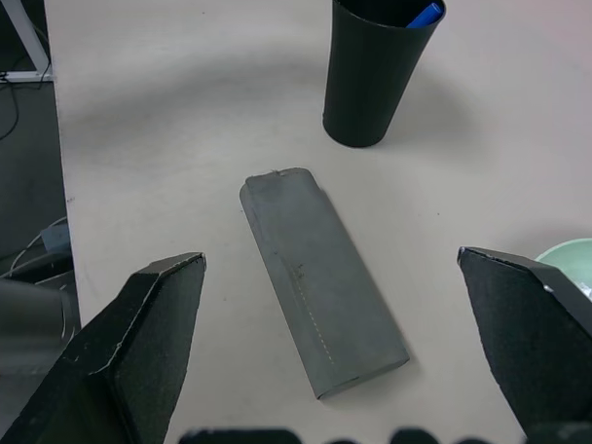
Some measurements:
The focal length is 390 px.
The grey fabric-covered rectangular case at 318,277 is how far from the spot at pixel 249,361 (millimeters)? roughly 66 mm
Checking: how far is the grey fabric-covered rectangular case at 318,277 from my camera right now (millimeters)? roughly 238 mm
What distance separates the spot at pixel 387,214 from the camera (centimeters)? roughly 30.0 cm
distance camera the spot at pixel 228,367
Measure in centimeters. roughly 22.6 cm
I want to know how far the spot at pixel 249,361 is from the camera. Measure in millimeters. roughly 229 mm
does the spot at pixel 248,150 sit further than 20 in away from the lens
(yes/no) no
